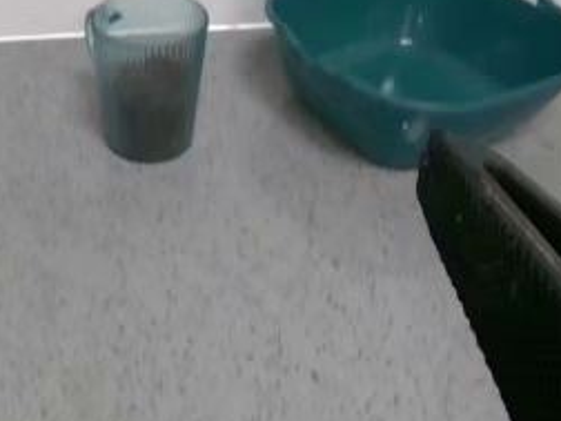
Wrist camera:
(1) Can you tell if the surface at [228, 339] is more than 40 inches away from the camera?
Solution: no
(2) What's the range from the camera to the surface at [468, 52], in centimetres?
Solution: Approximately 65.8 centimetres.
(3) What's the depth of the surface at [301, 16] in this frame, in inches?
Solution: The surface at [301, 16] sits about 24.7 inches away.
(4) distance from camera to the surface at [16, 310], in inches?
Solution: Approximately 18.6 inches.
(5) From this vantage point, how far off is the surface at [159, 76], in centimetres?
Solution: Looks like 51.1 centimetres.
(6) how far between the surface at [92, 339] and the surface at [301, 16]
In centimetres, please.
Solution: Straight line: 32.7 centimetres.
